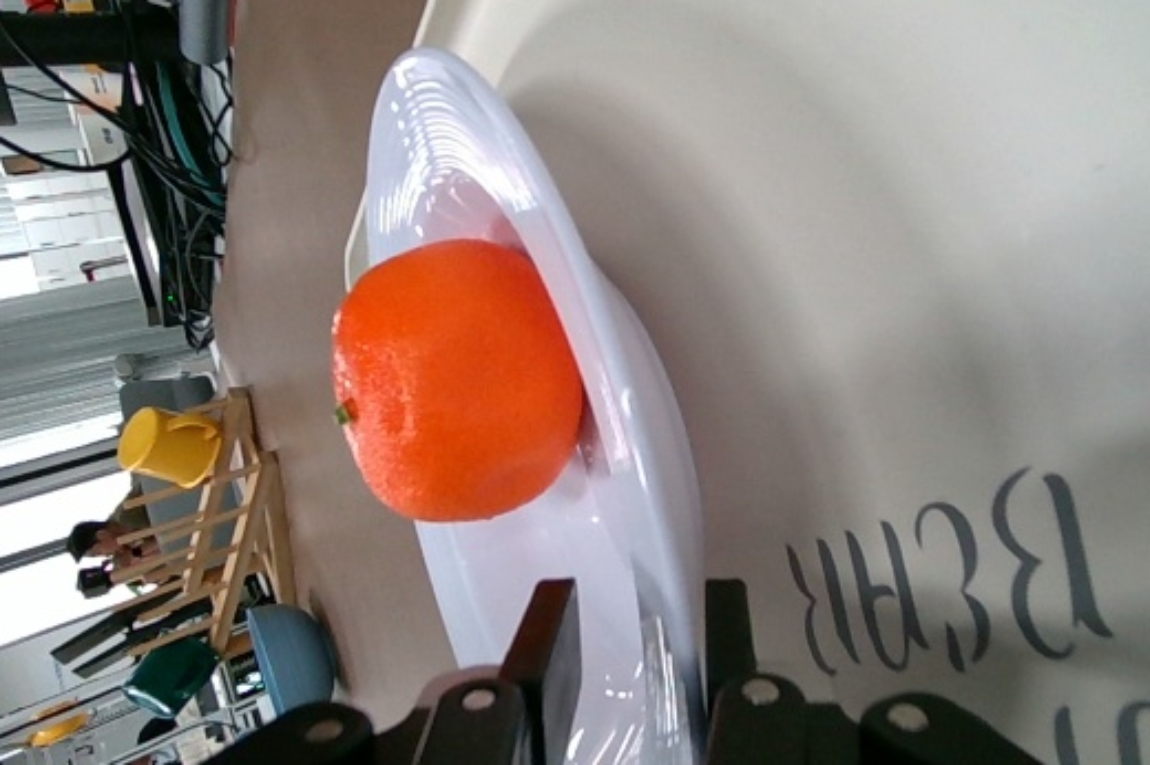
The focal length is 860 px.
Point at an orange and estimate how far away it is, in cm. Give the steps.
Location: (456, 376)
Endpoints: (404, 255), (504, 511)
Apparent span = sqrt((504 - 404)**2 + (511 - 255)**2) = 275 px
Real span ~ 6.7 cm
Distance = focal length * real span / apparent span = 860 * 6.7 / 275 = 21.0 cm
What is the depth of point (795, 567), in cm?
19.2
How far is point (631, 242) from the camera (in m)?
0.215
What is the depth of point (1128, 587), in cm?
12.7
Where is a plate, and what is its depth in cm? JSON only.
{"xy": [456, 171], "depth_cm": 21.2}
